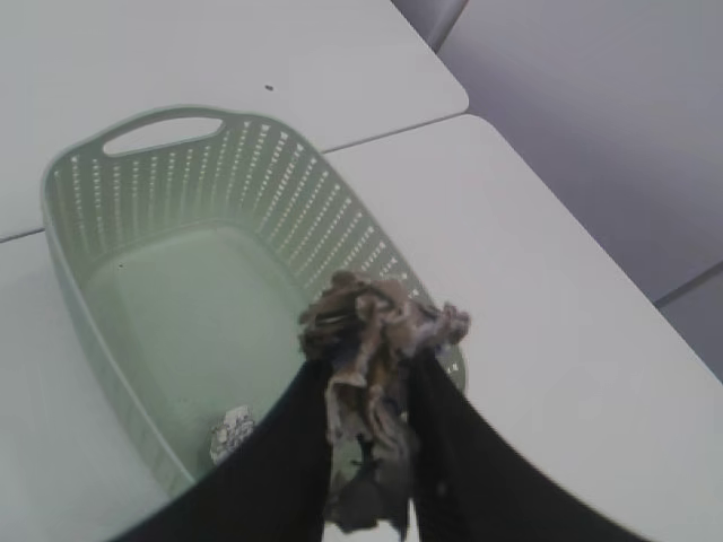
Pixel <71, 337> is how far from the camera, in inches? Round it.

12 in

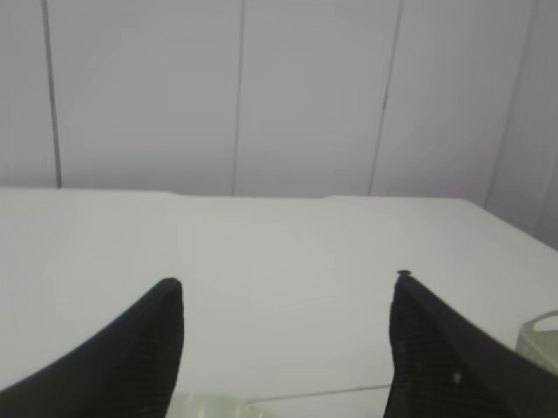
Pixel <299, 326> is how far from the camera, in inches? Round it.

22 in

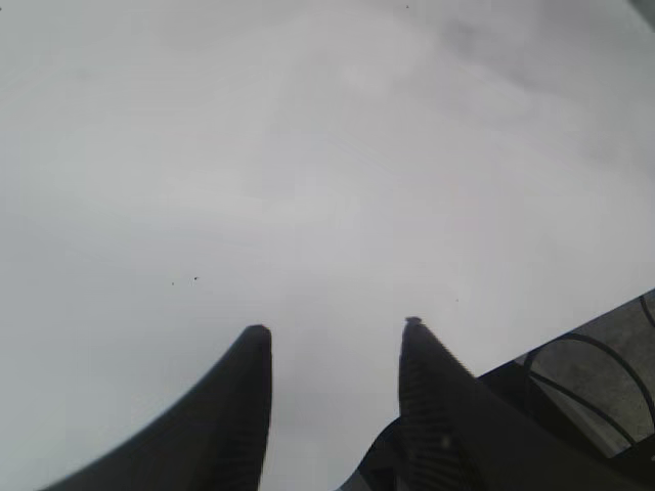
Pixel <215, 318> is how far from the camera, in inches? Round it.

12 in

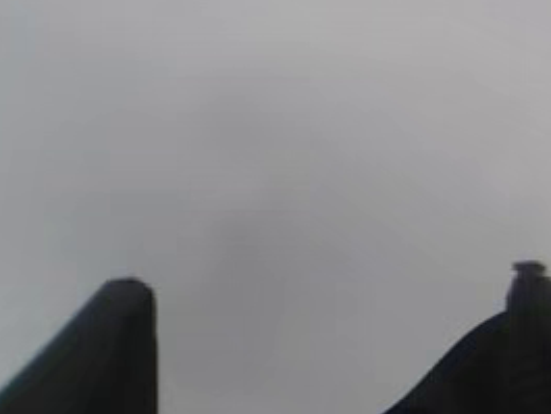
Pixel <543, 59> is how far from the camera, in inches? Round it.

12 in

